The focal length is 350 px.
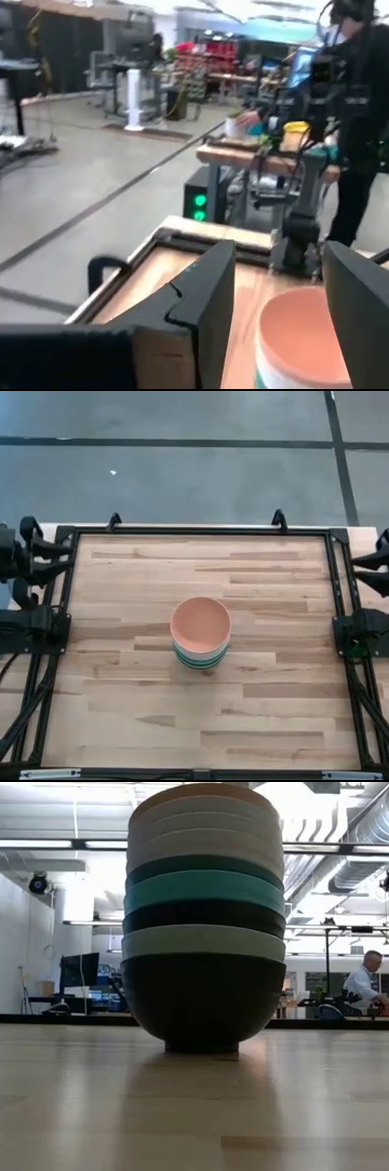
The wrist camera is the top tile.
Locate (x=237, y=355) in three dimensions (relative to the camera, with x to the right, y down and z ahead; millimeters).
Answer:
(77, 292, 623)

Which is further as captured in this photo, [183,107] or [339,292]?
[183,107]

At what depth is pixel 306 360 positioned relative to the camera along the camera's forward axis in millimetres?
375

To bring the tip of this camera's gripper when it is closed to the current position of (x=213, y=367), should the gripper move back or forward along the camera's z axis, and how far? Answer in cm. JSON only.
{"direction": "back", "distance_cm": 3.2}

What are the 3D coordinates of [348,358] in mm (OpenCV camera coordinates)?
(38, 41, 81)

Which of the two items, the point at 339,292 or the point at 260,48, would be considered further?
the point at 260,48

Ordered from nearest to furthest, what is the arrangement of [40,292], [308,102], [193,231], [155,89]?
[308,102], [193,231], [40,292], [155,89]

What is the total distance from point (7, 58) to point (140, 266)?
4085 mm

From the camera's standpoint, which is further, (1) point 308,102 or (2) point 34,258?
(2) point 34,258

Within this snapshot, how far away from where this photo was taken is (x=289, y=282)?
830mm

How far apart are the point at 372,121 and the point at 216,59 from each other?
4345 mm

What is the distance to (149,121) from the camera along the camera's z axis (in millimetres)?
6339

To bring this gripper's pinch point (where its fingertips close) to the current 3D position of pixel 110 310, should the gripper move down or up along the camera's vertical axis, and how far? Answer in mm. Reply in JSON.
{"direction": "down", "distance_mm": 213}

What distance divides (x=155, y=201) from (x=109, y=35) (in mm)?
3781

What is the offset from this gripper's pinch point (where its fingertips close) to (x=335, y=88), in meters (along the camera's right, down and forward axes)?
(0.239, -0.223, 0.526)

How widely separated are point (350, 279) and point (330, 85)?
65.5cm

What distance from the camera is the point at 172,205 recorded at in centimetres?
331.1

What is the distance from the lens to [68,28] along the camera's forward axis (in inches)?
219.43

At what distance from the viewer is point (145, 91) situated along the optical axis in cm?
618.2

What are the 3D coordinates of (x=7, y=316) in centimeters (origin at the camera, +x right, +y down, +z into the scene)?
(-93.0, 61.8, 193.4)

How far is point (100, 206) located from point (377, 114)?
236.2 centimetres

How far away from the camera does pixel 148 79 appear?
606.6 cm

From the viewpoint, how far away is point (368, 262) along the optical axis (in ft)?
0.267

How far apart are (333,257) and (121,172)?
159.07 inches

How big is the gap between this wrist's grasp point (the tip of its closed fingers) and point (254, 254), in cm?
84.3

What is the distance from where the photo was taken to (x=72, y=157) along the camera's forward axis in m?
4.419

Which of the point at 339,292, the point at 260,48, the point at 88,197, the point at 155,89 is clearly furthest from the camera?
the point at 155,89
